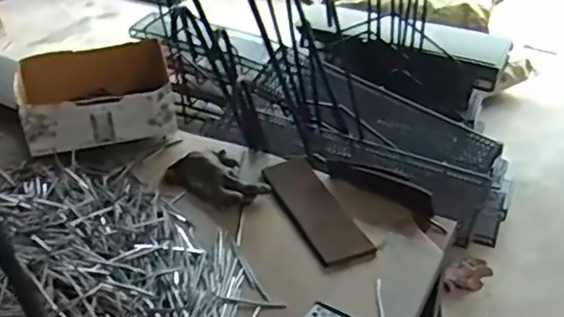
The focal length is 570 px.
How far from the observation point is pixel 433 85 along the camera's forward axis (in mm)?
1593

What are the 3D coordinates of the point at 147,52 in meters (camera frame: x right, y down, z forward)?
(-0.267, -0.210, 1.123)

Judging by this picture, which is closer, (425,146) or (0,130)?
(0,130)

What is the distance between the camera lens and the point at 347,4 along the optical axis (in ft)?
5.922

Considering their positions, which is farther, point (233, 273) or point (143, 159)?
point (143, 159)

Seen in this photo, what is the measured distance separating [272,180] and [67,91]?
0.471m

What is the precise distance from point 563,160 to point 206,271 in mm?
1377

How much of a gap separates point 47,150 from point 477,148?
897mm

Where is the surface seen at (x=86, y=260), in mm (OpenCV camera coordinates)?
(-270, 140, 781)

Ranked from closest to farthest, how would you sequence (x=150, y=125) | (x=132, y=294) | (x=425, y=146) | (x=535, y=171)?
(x=132, y=294) → (x=150, y=125) → (x=425, y=146) → (x=535, y=171)

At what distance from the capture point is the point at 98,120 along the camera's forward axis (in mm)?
1018

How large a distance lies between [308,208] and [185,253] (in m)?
0.216

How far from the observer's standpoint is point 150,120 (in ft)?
3.470

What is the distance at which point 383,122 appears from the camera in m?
1.316

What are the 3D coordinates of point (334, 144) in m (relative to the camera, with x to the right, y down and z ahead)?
(0.117, -0.031, 1.254)

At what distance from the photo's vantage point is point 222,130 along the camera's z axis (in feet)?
4.808

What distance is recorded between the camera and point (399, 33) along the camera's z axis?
1546 mm

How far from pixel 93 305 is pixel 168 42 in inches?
52.70

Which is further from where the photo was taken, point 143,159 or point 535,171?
point 535,171

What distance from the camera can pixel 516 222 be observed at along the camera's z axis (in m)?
1.609

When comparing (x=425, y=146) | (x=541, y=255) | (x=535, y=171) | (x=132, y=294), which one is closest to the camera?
(x=132, y=294)

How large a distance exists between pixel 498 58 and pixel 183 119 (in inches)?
42.40

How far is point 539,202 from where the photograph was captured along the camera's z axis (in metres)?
1.651
